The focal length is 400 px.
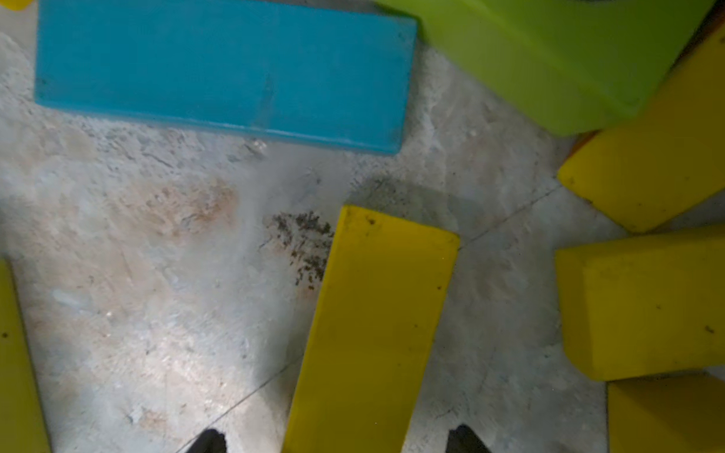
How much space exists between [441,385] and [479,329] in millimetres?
18

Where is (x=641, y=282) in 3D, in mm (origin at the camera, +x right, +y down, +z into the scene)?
(65, 12, 101)

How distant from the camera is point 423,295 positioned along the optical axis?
0.10 meters

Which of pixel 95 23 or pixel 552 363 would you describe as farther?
pixel 552 363

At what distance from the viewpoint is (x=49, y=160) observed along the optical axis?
0.323 feet

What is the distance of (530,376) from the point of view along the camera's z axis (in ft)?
0.38

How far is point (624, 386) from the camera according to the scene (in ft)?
0.37

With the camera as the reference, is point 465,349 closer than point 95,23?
No

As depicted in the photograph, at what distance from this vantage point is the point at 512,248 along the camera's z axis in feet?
0.37

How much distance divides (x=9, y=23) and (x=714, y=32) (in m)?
0.16

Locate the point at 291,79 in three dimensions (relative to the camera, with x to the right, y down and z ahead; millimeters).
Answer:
(-17, -32, 92)

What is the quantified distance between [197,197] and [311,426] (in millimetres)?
63

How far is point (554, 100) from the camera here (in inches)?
3.73

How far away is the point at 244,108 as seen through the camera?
92 millimetres

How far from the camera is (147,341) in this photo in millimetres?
106

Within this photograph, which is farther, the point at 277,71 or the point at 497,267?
the point at 497,267

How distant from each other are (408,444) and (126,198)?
0.334ft

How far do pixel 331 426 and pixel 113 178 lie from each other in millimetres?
83

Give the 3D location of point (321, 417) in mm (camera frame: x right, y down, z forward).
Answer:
(-10, 44, 97)

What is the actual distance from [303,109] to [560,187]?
0.07 meters

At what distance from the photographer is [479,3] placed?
82mm
